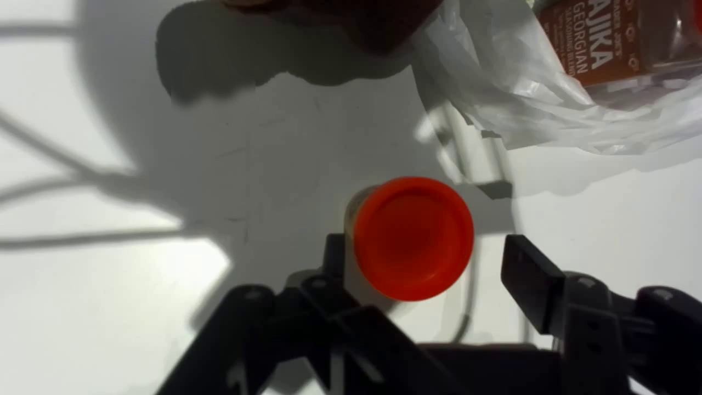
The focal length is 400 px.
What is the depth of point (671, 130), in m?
0.187
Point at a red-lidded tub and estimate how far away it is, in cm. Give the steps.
Pixel: (414, 238)
Edges: (407, 176), (412, 301)
Apparent size = sqrt((412 - 407)**2 + (301 - 176)**2) = 125 px
True size ~ 5.1 cm
Depth = focal length * true size / apparent size = 400 * 5.1 / 125 = 16.3 cm
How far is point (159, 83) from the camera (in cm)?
18.4
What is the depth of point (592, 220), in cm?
24.7
